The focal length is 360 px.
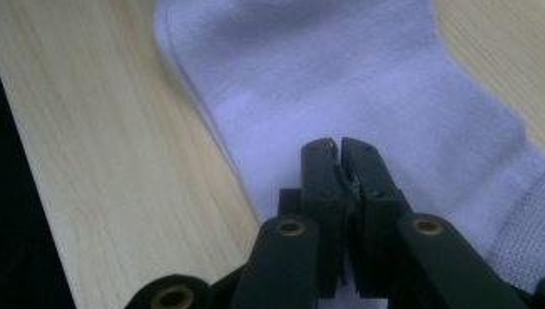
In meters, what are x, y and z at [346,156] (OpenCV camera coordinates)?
(0.018, 0.000, 0.087)

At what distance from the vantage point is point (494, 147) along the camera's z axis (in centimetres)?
9.8

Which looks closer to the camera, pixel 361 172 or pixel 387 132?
pixel 361 172

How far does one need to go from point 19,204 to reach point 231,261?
176 millimetres

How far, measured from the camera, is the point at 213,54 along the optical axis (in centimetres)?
11.0

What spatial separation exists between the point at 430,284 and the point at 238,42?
3.35 inches

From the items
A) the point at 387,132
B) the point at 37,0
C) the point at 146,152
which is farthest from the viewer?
the point at 37,0

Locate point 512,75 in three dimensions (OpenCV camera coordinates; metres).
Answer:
(0.085, -0.028, 0.121)

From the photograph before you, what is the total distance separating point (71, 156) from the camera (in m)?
0.129

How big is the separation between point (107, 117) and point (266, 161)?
0.209 feet

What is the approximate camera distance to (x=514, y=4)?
0.428 feet

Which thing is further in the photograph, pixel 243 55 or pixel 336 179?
pixel 243 55

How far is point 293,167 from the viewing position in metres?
0.103

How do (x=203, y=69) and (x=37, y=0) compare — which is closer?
(x=203, y=69)

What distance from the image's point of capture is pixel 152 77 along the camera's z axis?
0.136 m

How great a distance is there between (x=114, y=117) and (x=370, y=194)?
0.328 feet

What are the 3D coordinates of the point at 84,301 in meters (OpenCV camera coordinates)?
(-0.055, 0.043, 0.113)

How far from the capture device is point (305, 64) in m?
0.110

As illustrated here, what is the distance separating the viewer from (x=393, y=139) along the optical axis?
10.2 cm

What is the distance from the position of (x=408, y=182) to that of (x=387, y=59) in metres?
0.041

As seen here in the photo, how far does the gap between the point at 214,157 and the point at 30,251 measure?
0.158 m

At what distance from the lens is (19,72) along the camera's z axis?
5.61 inches

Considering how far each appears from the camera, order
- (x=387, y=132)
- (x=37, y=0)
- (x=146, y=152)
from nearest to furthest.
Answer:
1. (x=387, y=132)
2. (x=146, y=152)
3. (x=37, y=0)
